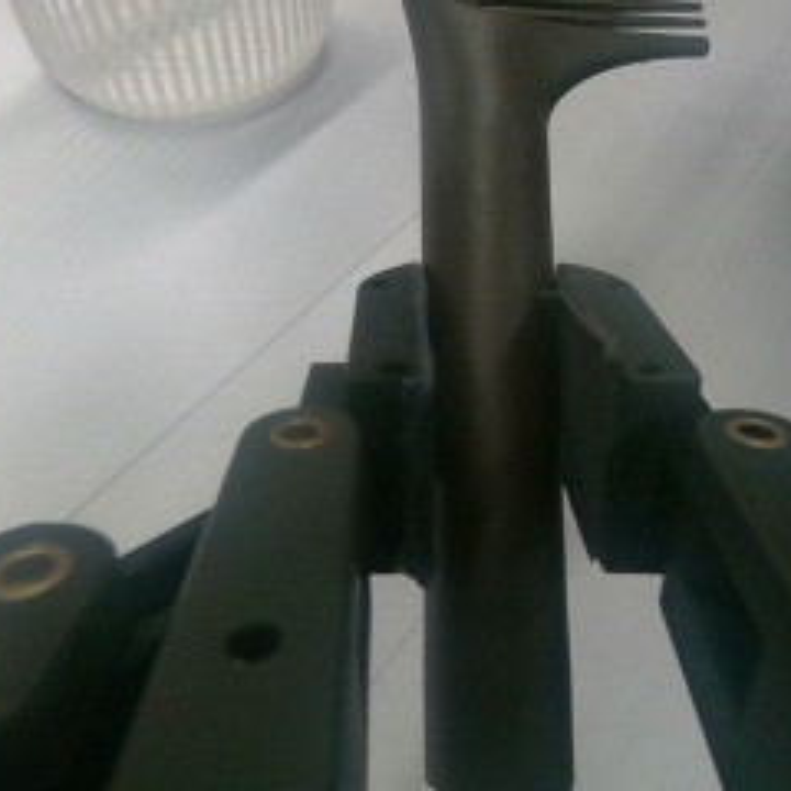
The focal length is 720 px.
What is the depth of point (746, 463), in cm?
7.4
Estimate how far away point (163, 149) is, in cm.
27.7
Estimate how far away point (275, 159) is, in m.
0.280
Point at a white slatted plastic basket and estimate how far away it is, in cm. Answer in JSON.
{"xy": [156, 57], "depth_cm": 26.0}
